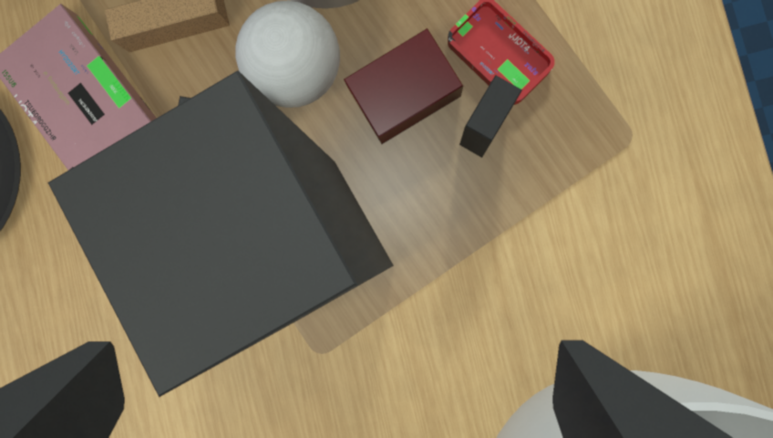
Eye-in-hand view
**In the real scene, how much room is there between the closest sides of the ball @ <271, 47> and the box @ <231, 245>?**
3.6 cm

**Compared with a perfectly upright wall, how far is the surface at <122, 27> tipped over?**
90 deg

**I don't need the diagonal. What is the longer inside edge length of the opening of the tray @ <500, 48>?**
6.2 cm

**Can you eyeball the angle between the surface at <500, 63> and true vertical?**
90 deg

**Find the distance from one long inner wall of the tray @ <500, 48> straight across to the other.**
3.6 cm

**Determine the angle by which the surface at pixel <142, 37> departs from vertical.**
0 deg

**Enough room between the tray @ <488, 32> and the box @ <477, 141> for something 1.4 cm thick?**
nope

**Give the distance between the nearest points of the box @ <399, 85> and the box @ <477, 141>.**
1.6 cm

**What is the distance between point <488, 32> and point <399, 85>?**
7.8 cm

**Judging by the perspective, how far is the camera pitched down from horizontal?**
85 deg

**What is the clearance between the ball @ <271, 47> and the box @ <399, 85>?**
0.5 cm

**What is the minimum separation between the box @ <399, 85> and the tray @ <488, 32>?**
1.1 cm

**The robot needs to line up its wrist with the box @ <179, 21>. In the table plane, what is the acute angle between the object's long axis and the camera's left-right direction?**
13 deg

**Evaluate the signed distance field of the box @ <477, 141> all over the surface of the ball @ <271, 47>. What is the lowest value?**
9.1 cm

